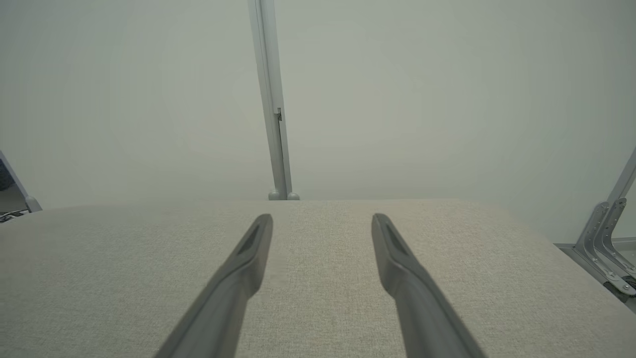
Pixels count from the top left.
Need depth of the surface at 163,206 from the camera.
A) 5.6 inches B) 13.0 inches C) 8.6 inches D) 19.8 inches
Answer:
D
In terms of depth, which comes first from the camera: the surface at 120,96 or the surface at 380,338?
A) the surface at 120,96 B) the surface at 380,338
Answer:
B
Tell me which of the surface at 383,247 and the surface at 158,184 is more distant from the lens.
A) the surface at 383,247 B) the surface at 158,184
Answer:
B
What's the distance from my viewpoint to the surface at 580,328?
A) 6.3 inches B) 9.1 inches C) 13.0 inches D) 4.4 inches
Answer:
B
Find the depth of the surface at 182,70.
A) 57.0 inches B) 12.0 inches C) 5.5 inches D) 26.1 inches
Answer:
D
